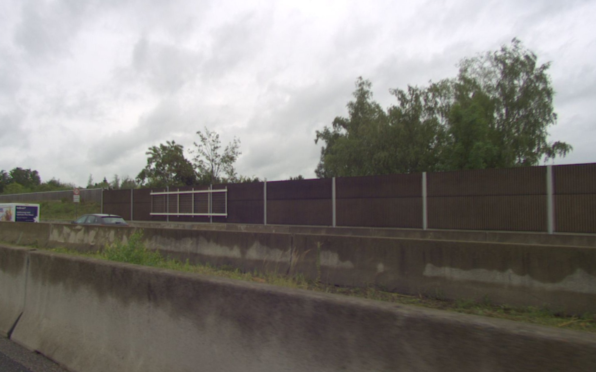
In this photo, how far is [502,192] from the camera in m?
23.0

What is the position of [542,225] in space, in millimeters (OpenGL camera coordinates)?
(11863, -1892, -21956)

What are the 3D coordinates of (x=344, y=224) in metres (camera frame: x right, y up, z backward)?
(2.95, -2.45, -28.14)

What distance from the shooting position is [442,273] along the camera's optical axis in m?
7.38

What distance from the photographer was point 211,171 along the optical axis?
5997 centimetres

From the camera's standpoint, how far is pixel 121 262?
11.1 metres

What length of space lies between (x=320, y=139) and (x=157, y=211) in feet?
59.8

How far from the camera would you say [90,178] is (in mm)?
69458

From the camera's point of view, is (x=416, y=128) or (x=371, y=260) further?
(x=416, y=128)

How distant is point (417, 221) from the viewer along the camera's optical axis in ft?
83.3

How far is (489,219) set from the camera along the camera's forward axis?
76.3 ft

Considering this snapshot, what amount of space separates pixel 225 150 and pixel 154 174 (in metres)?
10.5

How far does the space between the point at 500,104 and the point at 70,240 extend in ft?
117

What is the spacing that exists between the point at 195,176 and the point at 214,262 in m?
48.5

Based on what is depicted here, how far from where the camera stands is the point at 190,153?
190 feet

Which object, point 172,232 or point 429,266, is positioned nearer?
point 429,266

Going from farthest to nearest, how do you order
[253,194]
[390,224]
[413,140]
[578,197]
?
1. [413,140]
2. [253,194]
3. [390,224]
4. [578,197]

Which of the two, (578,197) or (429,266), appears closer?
(429,266)

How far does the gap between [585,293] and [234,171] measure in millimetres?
50583

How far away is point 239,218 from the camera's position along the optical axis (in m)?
33.4

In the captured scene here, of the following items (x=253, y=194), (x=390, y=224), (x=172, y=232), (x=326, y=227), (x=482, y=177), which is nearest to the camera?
(x=172, y=232)

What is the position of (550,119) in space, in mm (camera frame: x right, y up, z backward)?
(20882, 5349, -37814)

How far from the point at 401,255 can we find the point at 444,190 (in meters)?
18.0
